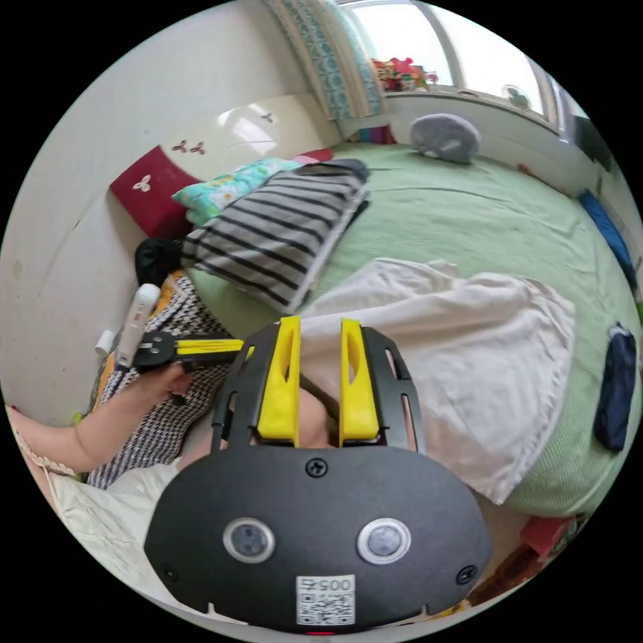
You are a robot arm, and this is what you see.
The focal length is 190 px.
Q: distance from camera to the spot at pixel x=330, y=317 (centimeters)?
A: 28.4
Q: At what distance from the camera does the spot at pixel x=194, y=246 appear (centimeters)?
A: 29.6
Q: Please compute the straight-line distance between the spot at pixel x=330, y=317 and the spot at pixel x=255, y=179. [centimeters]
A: 63.9
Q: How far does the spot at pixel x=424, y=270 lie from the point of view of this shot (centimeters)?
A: 28.1
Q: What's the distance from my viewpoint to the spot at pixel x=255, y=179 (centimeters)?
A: 53.9
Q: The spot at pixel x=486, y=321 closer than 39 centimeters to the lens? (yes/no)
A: Yes
